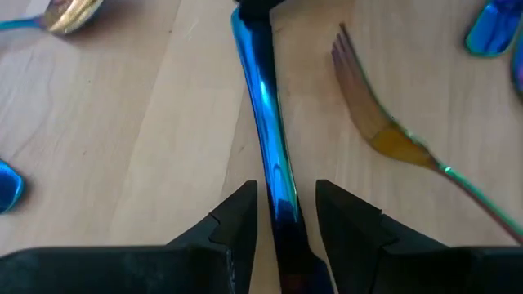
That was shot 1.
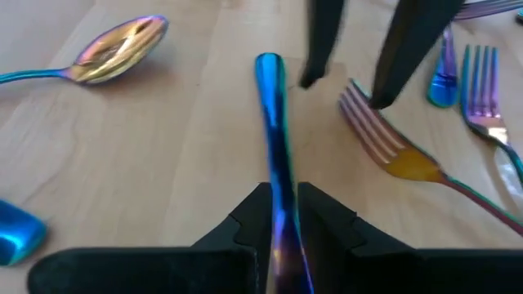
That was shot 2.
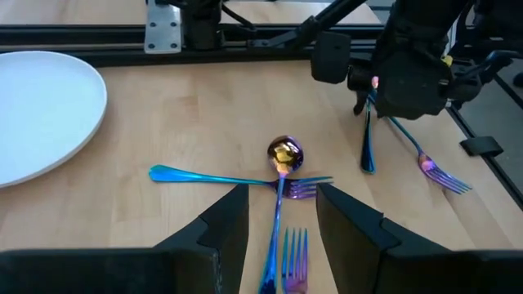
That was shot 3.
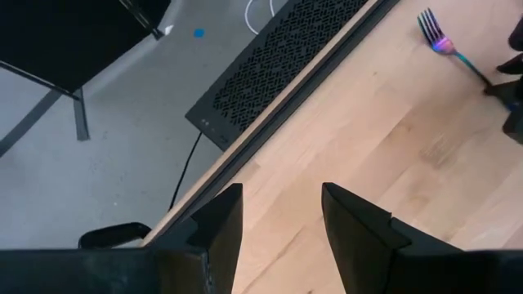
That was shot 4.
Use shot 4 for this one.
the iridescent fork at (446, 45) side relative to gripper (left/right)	right
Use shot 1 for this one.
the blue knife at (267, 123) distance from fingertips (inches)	1.3
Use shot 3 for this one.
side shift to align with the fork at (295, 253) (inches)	right 0.8
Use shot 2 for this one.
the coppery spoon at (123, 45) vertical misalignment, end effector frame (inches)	up 2.4
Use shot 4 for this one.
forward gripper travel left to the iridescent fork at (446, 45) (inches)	11.1
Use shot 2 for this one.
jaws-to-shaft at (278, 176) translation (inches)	left 0.1; up 0.0; forward 0.7
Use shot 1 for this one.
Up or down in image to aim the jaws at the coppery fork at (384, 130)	up
